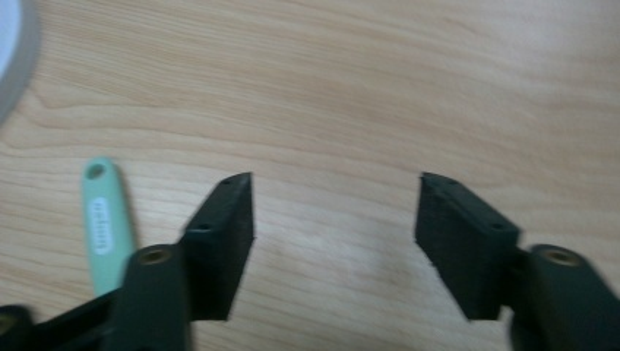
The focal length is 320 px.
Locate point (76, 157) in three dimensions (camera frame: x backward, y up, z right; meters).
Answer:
(-0.148, 0.008, -0.109)

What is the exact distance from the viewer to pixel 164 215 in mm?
134

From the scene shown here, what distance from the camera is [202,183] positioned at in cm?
14.0

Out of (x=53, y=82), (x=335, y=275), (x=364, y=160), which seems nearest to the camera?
(x=335, y=275)

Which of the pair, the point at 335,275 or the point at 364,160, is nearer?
the point at 335,275

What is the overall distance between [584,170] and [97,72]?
0.242m

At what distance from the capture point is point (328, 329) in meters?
0.115

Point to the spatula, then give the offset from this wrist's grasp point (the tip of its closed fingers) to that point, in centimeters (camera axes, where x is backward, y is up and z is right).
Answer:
[106, 220], offset (-1.4, -1.1, -9.0)

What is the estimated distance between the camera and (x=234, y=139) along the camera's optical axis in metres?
0.149

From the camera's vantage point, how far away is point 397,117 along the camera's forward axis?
152 millimetres

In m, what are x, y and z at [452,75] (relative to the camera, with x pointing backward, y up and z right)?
(-0.162, 0.051, 0.073)

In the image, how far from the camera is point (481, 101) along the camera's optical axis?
0.155m

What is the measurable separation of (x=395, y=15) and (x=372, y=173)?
10.2 cm

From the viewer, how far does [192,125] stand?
0.504 ft

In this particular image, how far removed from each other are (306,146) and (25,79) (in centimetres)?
15.5

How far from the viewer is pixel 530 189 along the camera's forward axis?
0.135 metres

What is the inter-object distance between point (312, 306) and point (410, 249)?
4.4cm

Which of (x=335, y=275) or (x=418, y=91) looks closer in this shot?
(x=335, y=275)
